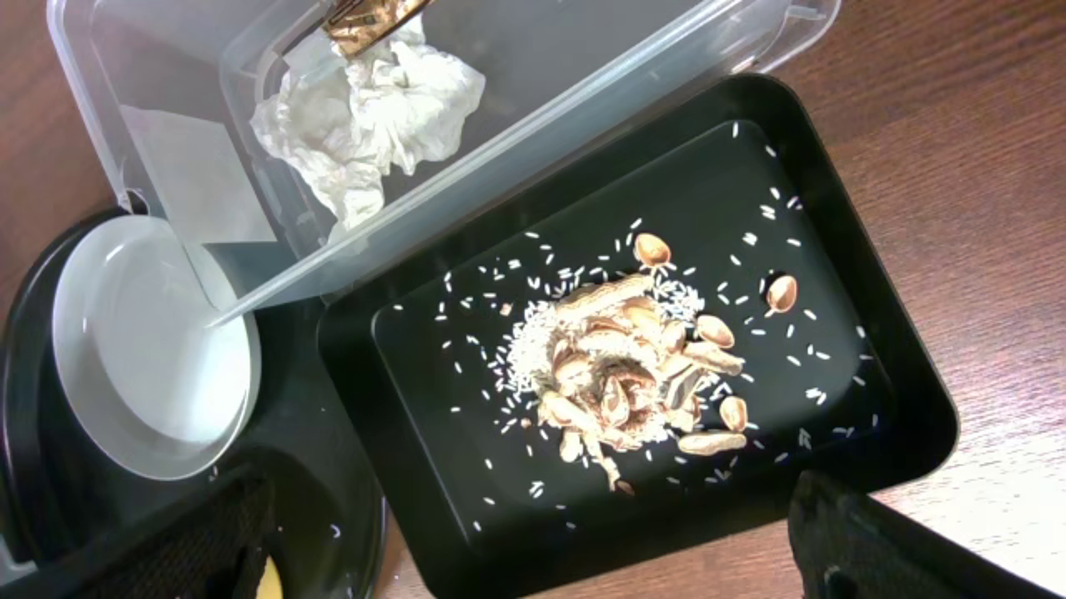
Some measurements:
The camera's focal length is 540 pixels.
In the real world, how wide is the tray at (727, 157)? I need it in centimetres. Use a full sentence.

The width of the tray at (727, 157) is 27.8 cm.

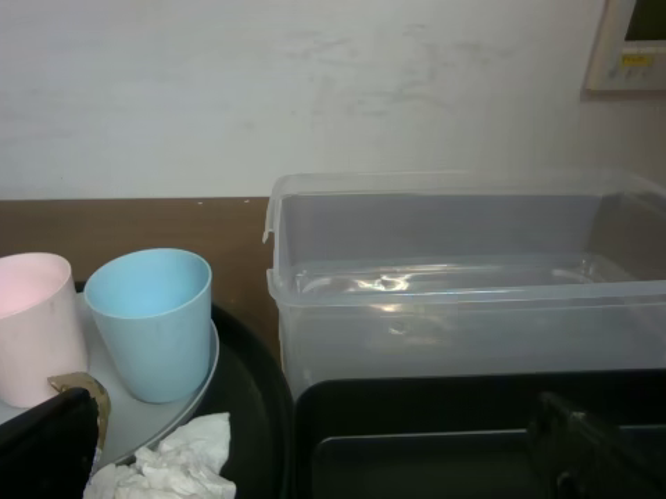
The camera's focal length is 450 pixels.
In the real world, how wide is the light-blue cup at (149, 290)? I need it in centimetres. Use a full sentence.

The width of the light-blue cup at (149, 290) is 6.5 cm.

